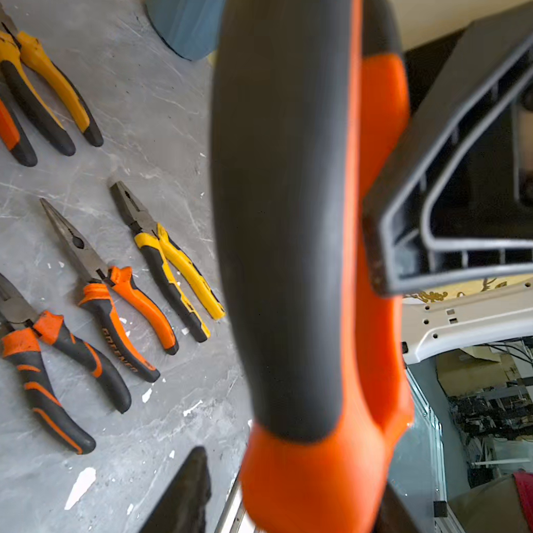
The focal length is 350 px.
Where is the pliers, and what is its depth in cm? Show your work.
Position in the image: (117, 277)
Opposite edges: (79, 303), (129, 267)
Apparent span = √((129 - 79)² + (303 - 267)²) = 62 px
Real span ≈ 5.0 cm
Distance from the camera = focal length · real span / apparent span = 350 · 5.0 / 62 = 28.2 cm
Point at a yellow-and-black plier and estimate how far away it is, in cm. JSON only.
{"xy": [155, 243], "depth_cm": 35.4}
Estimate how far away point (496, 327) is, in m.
0.386
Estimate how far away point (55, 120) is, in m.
0.309
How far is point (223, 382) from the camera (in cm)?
38.6
